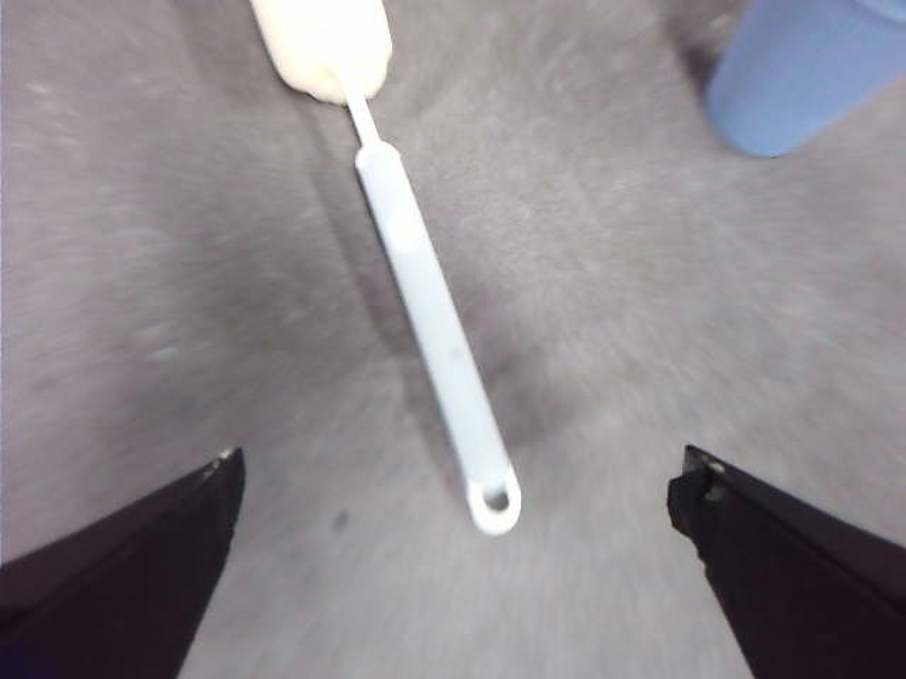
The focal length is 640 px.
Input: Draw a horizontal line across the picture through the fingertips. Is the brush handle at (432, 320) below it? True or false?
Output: False
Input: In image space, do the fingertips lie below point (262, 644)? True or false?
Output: False
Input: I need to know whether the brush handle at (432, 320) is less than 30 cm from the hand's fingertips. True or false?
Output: True
